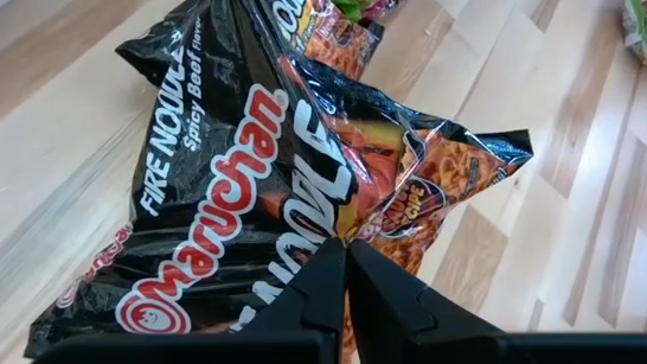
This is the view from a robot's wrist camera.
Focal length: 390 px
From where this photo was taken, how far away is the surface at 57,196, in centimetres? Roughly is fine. roughly 19 cm
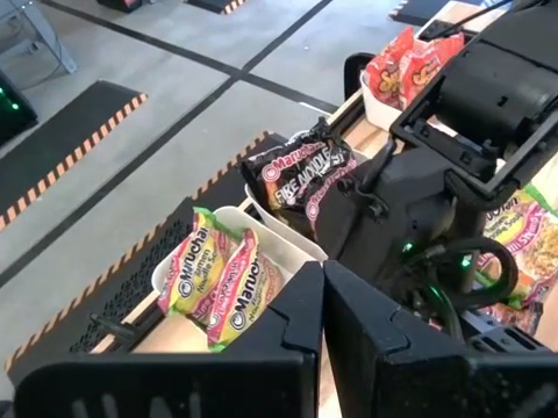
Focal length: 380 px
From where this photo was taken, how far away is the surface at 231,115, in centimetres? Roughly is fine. roughly 203 cm
